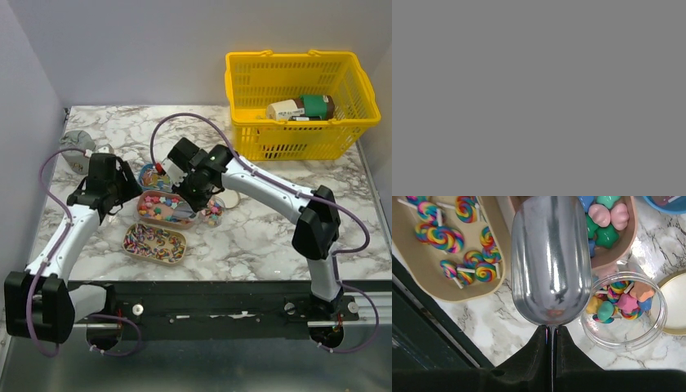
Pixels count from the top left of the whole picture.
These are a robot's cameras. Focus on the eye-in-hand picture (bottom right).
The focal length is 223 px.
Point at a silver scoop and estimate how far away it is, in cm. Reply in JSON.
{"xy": [550, 260], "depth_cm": 12.5}
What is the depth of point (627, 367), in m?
0.322
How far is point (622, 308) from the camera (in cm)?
24.0
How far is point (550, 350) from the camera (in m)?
0.101
